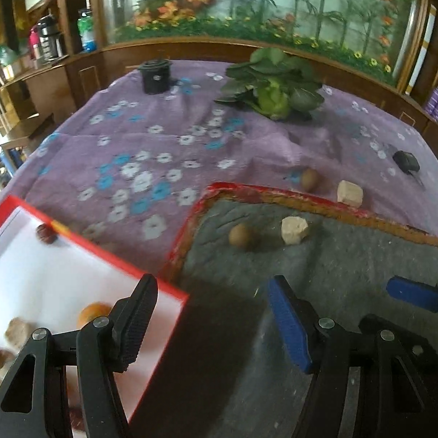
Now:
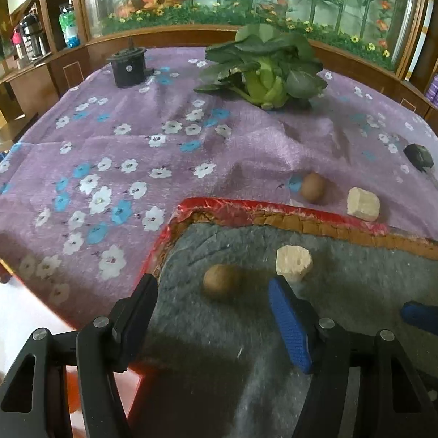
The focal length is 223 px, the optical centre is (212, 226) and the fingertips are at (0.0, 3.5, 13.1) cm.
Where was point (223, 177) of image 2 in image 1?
[241, 169]
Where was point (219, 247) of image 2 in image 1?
[239, 216]
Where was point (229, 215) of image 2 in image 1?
[246, 195]
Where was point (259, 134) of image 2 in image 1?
[268, 139]
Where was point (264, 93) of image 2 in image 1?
[273, 106]
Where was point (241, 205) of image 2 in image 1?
[255, 188]
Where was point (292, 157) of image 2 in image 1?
[293, 156]
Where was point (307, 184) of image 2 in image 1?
[305, 177]
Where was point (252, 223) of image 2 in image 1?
[264, 201]
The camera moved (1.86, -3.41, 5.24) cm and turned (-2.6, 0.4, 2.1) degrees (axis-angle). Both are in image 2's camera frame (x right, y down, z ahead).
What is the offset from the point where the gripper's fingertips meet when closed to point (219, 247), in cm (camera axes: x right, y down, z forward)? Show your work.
Same point in image 1: (239, 216)
Lens distortion: small
Corrected for the turn = (239, 216) rotated by (2.6, -0.4, -2.1) degrees = (237, 205)
Parallax in y = 205 - 247 = -42 px
Pixels from centre = 205 - 226 = -21 px
Depth = (focal length * move down - pixels from centre * move ahead) / parallax = (223 * (-3.41) - (-21) * 5.24) / (-42) = (-760.43 - (-110.04)) / (-42) = -650.39 / (-42) = 15.5 cm
Right of the camera = (x - centre x) * depth / focal length = (219 - 212) * 15.5 / 223 = 0.5 cm
Down from the camera = (y - centre y) * depth / focal length = (247 - 226) * 15.5 / 223 = 1.5 cm
Offset = (right, down, depth) - fingertips = (0.5, 1.5, 15.5) - (0.0, 3.5, 13.1) = (0.5, -2.0, 2.4) cm
Would closing now pinch that exact spot? no
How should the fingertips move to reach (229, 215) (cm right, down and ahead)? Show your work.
Same point in image 1: (246, 195)
Lens distortion: small
Corrected for the turn = (246, 195) rotated by (2.6, -0.4, -2.1) degrees = (243, 183)
Parallax in y = 183 - 215 = -32 px
Pixels from centre = 183 - 226 = -43 px
Depth = (focal length * move down - pixels from centre * move ahead) / parallax = (223 * (-3.41) - (-43) * 5.24) / (-32) = (-760.43 - (-225.32)) / (-32) = -535.11 / (-32) = 16.7 cm
Right of the camera = (x - centre x) * depth / focal length = (229 - 212) * 16.7 / 223 = 1.3 cm
Down from the camera = (y - centre y) * depth / focal length = (215 - 226) * 16.7 / 223 = -0.8 cm
Offset = (right, down, depth) - fingertips = (1.3, -0.8, 16.7) - (0.0, 3.5, 13.1) = (1.3, -4.3, 3.6) cm
Would closing now pinch that exact spot? no
